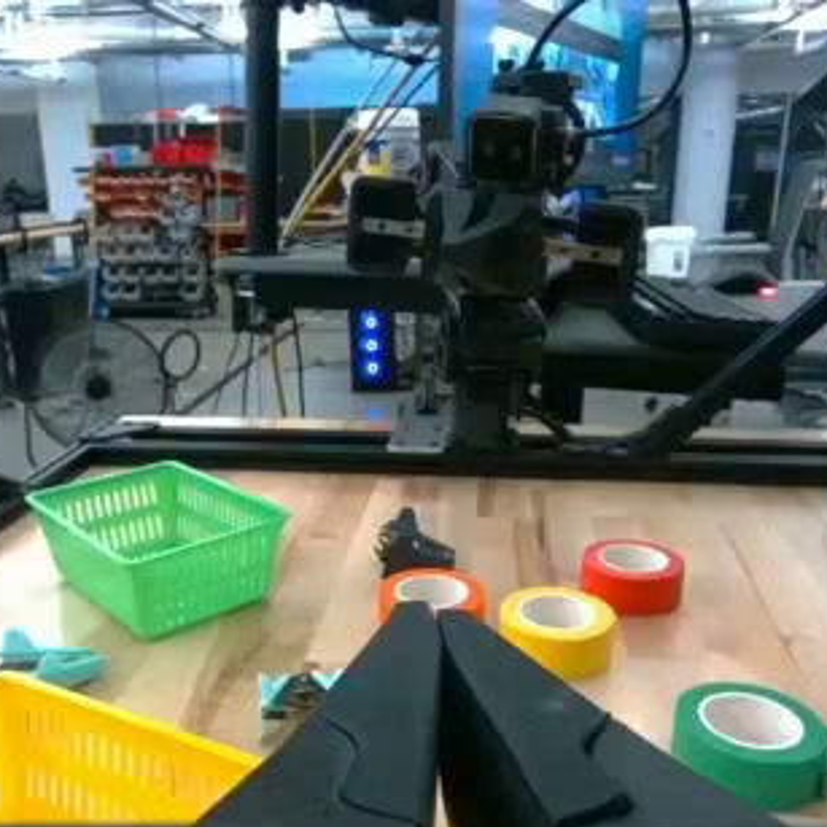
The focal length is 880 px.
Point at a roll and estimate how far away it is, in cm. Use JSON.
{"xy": [553, 620], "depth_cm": 48.6}
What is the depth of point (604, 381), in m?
0.892
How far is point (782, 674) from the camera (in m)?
0.457
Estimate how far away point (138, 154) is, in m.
3.764
